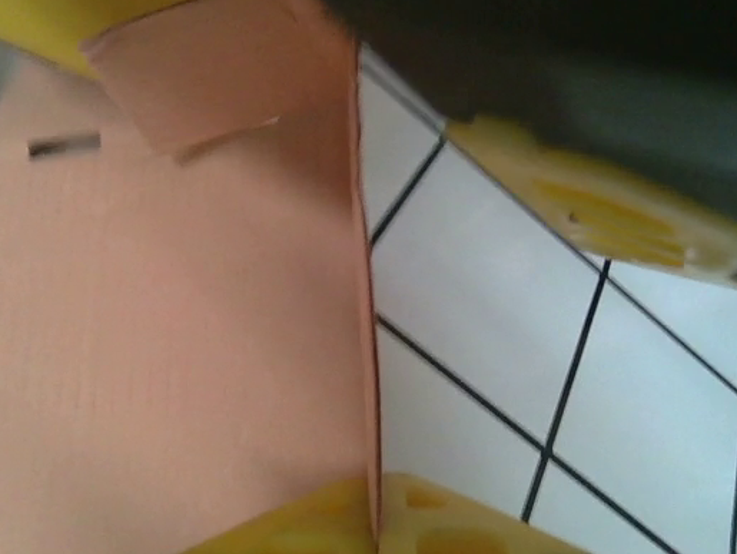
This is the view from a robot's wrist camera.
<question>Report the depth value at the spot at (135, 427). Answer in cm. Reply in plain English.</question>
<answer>The camera sees the spot at (135, 427) at a depth of 12.1 cm.</answer>
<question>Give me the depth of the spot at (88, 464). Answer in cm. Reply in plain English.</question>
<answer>The distance from the camera to the spot at (88, 464) is 11.7 cm.</answer>
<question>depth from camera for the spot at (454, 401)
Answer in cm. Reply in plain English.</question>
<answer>The camera sees the spot at (454, 401) at a depth of 20.3 cm.</answer>
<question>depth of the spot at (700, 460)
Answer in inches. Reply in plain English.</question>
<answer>The distance between the lens and the spot at (700, 460) is 9.8 in.</answer>
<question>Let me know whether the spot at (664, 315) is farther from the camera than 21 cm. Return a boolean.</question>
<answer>true</answer>
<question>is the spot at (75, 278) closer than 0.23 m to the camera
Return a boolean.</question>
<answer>true</answer>
